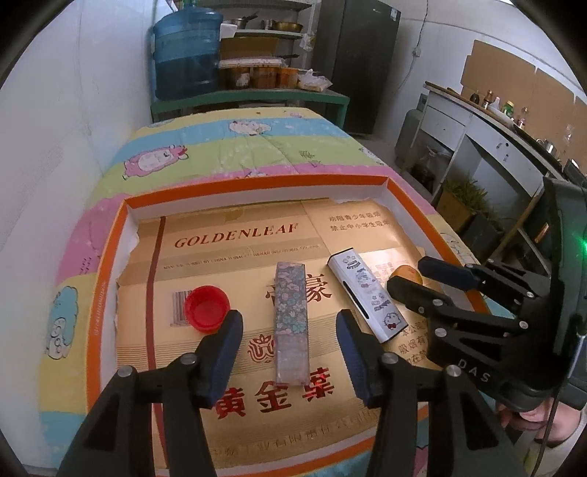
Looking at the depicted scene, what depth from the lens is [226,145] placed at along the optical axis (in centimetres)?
33.0

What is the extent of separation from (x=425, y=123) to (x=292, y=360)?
1.48 m

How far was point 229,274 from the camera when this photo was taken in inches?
6.55

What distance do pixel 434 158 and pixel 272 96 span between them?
1.07 meters

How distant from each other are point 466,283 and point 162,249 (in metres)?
0.26

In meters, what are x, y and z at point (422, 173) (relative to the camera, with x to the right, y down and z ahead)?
(0.870, -0.549, 1.231)

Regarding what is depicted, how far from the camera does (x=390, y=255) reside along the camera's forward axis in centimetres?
20.1

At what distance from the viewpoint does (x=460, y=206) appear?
37.40 inches

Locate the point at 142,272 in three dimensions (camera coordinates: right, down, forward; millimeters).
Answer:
(-121, 13, 155)

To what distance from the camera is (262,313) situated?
0.490 feet

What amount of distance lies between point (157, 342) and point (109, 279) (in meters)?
0.06

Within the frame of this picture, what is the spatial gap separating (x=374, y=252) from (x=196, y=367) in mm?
177

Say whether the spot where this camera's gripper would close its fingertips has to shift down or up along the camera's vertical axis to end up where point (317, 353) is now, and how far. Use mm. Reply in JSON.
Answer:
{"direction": "down", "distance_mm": 29}

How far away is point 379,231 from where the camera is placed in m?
0.22

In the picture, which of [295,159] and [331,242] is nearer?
[331,242]

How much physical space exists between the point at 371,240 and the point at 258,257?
111 millimetres

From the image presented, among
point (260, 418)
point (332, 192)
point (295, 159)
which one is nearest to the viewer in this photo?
point (260, 418)

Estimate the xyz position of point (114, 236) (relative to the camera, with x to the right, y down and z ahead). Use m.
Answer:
(-0.151, -0.017, 0.149)

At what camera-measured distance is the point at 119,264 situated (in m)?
0.15

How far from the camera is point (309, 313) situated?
15.4 centimetres

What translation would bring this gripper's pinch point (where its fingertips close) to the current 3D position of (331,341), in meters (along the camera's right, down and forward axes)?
(0.028, 0.023, 0.013)

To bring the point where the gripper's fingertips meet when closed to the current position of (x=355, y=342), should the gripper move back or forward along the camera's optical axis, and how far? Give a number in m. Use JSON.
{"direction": "back", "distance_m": 0.042}

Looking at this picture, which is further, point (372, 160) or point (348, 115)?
point (348, 115)

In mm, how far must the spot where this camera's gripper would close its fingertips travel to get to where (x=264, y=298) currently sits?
32

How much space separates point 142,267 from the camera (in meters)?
0.16

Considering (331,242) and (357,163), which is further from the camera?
(357,163)

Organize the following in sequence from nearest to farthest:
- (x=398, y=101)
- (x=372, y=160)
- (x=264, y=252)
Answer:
(x=264, y=252)
(x=372, y=160)
(x=398, y=101)
